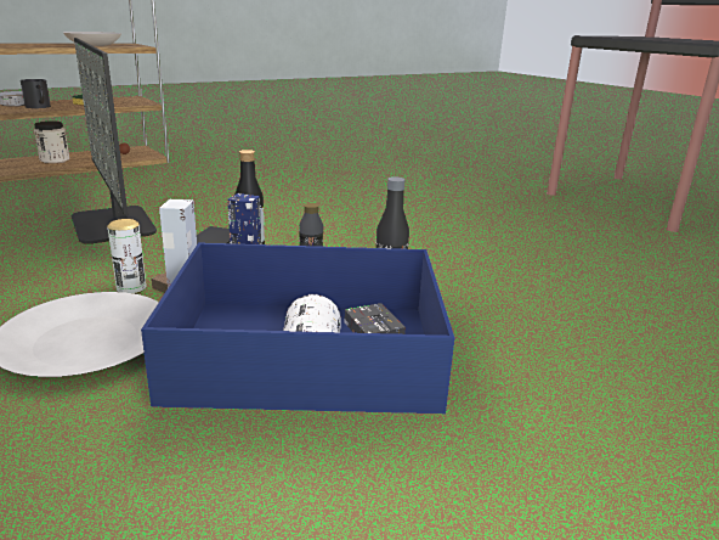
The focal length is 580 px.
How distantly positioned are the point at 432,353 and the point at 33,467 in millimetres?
496

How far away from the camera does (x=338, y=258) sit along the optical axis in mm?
1013

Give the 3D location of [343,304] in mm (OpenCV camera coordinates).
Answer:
(-30, 63, 1050)

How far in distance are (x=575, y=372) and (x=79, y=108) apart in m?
1.624

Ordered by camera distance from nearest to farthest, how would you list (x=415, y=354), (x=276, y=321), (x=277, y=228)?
(x=415, y=354), (x=276, y=321), (x=277, y=228)

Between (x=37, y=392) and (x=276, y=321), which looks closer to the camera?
(x=37, y=392)

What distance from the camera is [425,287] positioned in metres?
0.972

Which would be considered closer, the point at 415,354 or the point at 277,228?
the point at 415,354

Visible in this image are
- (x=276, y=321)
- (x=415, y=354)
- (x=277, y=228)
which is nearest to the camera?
(x=415, y=354)

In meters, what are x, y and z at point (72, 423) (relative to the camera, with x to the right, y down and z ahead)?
(-0.370, 0.198, 0.741)

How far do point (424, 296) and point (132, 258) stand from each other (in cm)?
53.1

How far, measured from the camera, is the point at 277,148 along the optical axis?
2238mm

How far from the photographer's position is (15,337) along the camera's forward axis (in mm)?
898

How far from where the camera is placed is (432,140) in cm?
250.3

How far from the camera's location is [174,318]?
0.854 metres

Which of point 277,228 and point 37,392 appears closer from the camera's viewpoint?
point 37,392

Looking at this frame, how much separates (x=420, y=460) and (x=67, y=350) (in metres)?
0.566

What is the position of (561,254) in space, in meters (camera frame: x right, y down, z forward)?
(0.470, -0.035, 1.340)

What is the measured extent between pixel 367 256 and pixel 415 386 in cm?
30.7

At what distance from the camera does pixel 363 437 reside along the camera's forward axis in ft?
2.428

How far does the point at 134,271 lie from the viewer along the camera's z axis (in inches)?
41.55

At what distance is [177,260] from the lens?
95.8cm

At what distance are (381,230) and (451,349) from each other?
34.3 centimetres
